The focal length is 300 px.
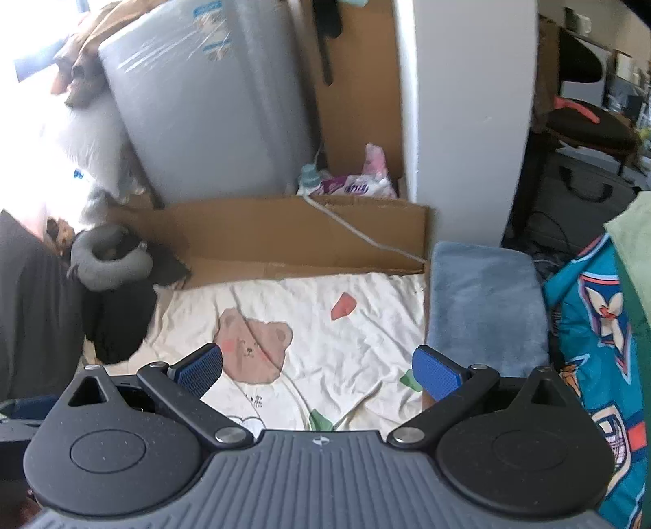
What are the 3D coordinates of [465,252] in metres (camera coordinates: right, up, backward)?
(0.280, 0.043, -0.557)

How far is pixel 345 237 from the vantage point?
0.745 meters

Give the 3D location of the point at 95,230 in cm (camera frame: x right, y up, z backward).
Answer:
(-76.2, 14.3, -76.9)

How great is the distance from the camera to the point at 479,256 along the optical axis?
54.4 centimetres

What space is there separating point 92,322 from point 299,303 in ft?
2.109

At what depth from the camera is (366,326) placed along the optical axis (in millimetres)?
695

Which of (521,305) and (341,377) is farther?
(341,377)

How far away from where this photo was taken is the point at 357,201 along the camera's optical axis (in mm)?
691

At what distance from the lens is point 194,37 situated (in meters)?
0.453

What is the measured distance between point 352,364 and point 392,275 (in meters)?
0.259

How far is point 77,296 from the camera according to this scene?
0.659 meters

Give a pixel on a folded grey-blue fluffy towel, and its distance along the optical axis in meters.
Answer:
(483, 309), 0.488 meters

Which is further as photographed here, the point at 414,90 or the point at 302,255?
the point at 302,255

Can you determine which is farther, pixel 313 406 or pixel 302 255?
pixel 302 255

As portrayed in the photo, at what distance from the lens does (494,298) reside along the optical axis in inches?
19.47

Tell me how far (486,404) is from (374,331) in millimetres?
618

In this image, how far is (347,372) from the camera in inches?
24.73

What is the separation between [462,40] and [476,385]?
0.545 meters
